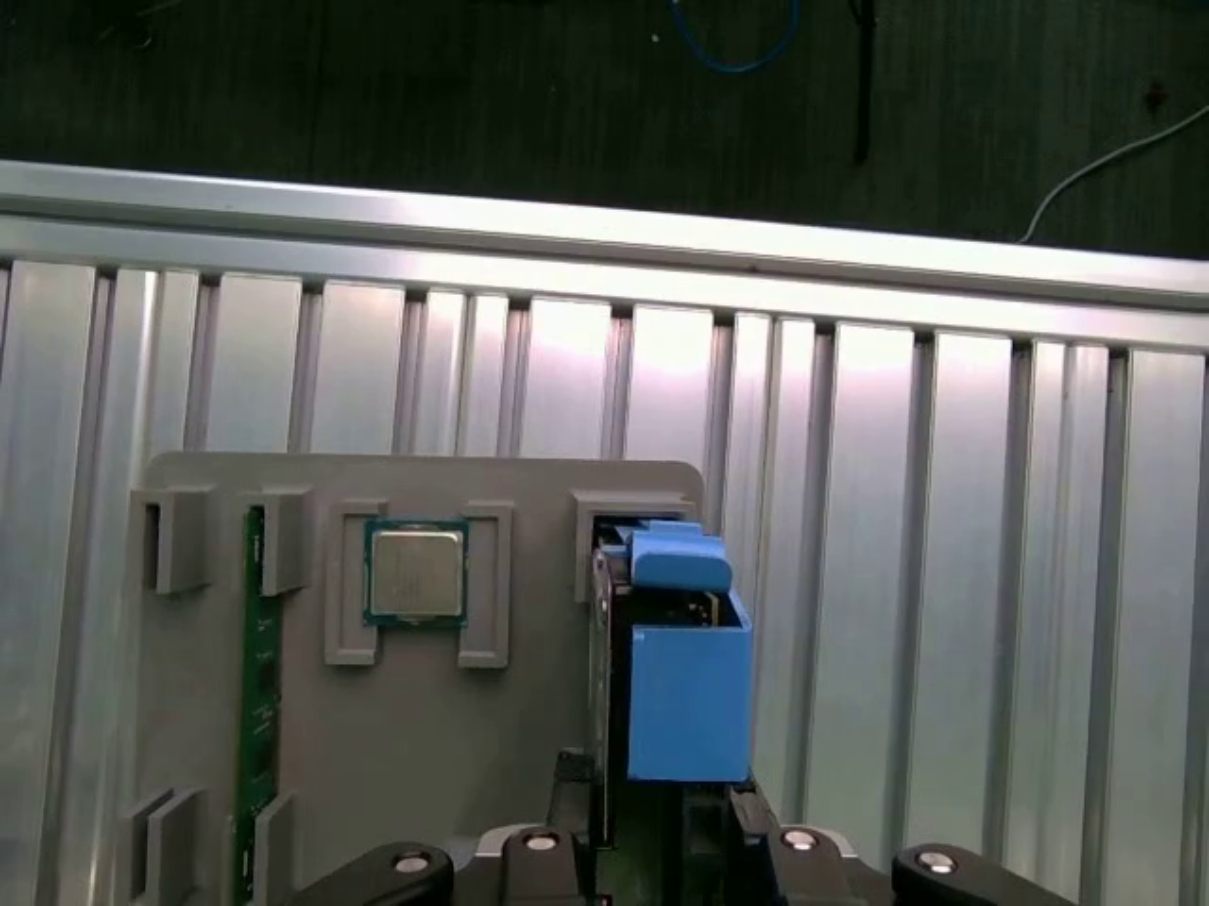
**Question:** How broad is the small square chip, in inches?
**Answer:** Approximately 1.3 in

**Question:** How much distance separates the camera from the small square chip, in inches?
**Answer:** Approximately 10.2 in

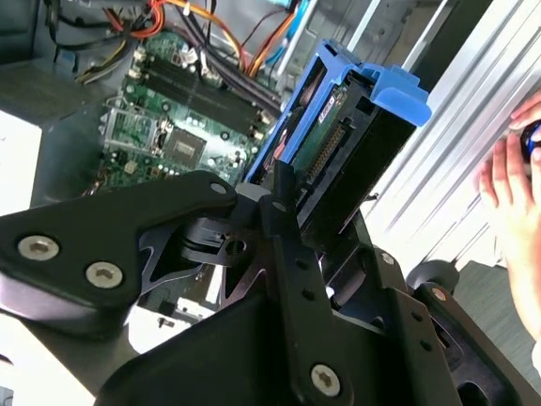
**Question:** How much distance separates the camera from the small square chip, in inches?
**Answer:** Approximately 17.9 in

